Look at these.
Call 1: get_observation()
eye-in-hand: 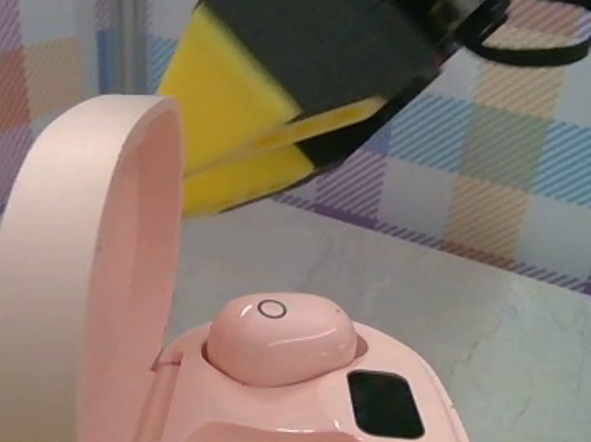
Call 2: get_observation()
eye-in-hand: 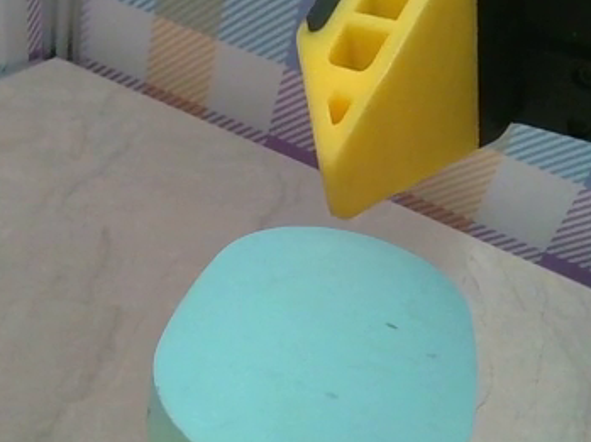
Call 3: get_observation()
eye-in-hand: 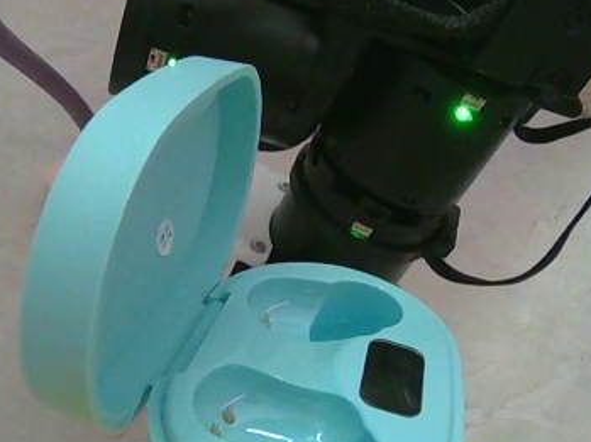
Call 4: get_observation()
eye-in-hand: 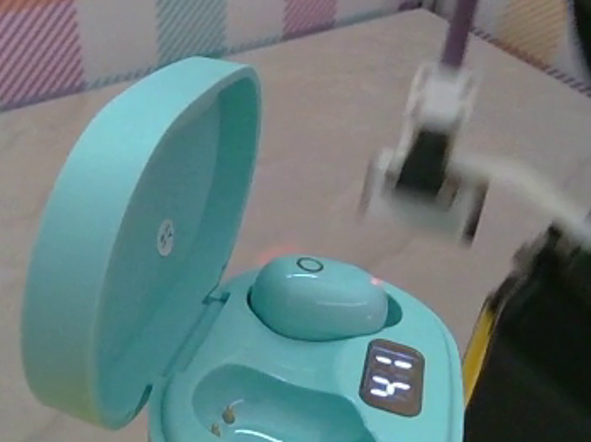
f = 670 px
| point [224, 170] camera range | 108 millimeters |
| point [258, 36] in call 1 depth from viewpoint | 160 millimeters |
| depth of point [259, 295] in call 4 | 101 millimeters |
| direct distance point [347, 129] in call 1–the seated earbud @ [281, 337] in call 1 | 162 millimeters |
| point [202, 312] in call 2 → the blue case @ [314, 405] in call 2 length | 20 millimeters |
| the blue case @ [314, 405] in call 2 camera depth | 70 millimeters |
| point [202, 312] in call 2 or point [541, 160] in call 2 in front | point [202, 312] in call 2 |
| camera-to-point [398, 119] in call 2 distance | 134 millimeters |
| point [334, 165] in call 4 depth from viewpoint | 612 millimeters |
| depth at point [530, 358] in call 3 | 426 millimeters |
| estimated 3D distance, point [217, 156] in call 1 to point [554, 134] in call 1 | 644 millimeters |
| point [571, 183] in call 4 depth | 633 millimeters |
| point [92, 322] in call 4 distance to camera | 66 millimeters |
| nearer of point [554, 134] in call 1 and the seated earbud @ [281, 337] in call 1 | the seated earbud @ [281, 337] in call 1 |
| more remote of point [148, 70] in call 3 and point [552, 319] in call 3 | point [552, 319] in call 3 |
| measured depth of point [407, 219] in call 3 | 227 millimeters |
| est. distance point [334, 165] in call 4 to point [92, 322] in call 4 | 552 millimeters |
